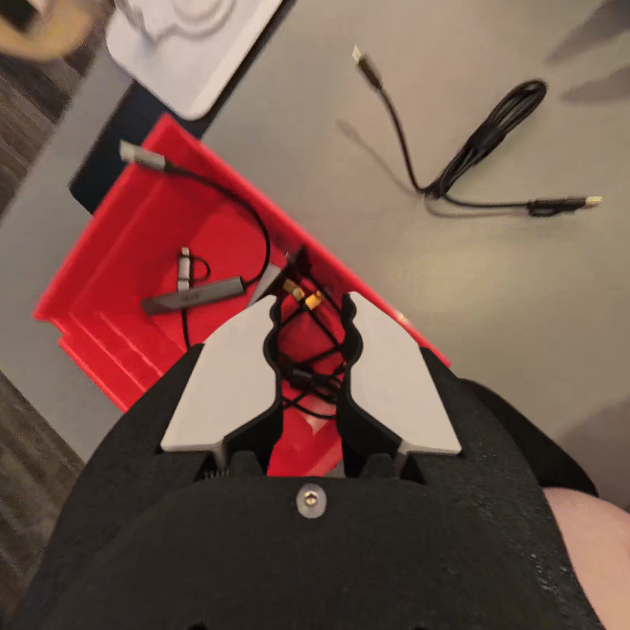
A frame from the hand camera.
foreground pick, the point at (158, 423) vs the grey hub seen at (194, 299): point at (158, 423)
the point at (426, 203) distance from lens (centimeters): 27
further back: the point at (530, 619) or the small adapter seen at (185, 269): small adapter seen at (185, 269)
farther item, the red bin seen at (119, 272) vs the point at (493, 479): red bin seen at (119, 272)
